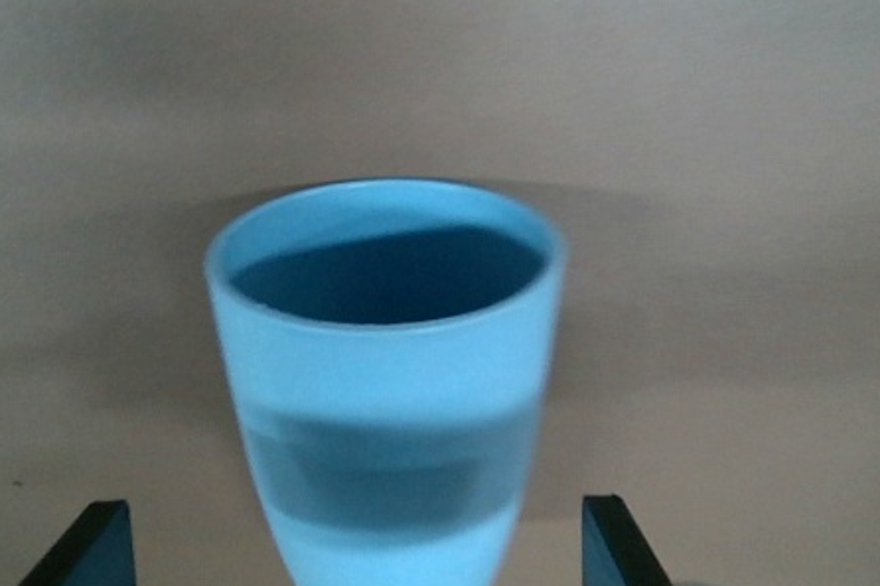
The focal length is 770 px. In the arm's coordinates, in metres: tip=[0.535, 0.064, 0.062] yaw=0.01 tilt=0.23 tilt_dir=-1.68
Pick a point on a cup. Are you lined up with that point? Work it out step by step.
Cup: pixel (385, 409)
Going straight down, the gripper lands at: (361, 493)
Offset right in the image: about 0.006 m
Offset up in the image: about 0.023 m
Image right, in the arm's axes = (cos(yaw), sin(yaw)) = (cos(0.01), sin(0.01)) = (1.000, 0.010)
Image up, in the arm's axes = (-sin(yaw), cos(yaw)) = (-0.010, 1.000)
Move = offset right * image right + offset up * image up = 0.006 * (1.000, 0.010) + 0.023 * (-0.010, 1.000) = (0.006, 0.023) m
New position = tip + move = (0.535, 0.064) + (0.006, 0.023) = (0.541, 0.087) m
Distance to move = sqrt(0.006^2 + 0.023^2) = 0.024 m
Lined up (within 0.02 m)? 0.024 >= 0.02, so no
